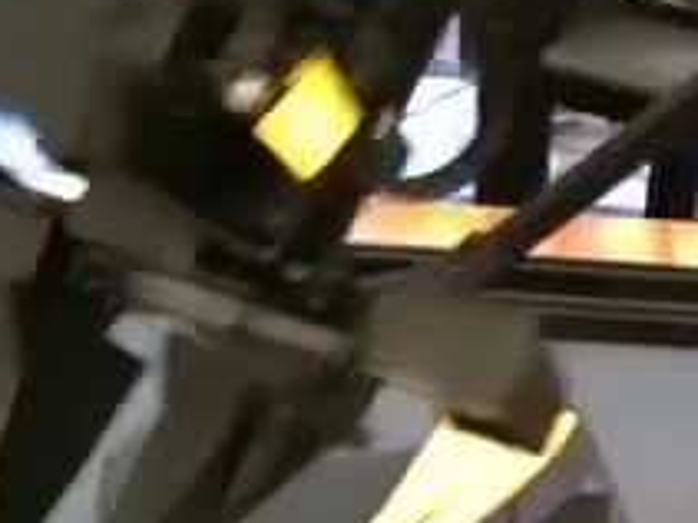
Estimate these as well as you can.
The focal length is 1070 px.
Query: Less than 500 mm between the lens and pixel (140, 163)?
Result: Yes
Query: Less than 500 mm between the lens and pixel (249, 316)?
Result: Yes
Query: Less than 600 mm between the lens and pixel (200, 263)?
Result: Yes
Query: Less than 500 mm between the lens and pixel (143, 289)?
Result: Yes
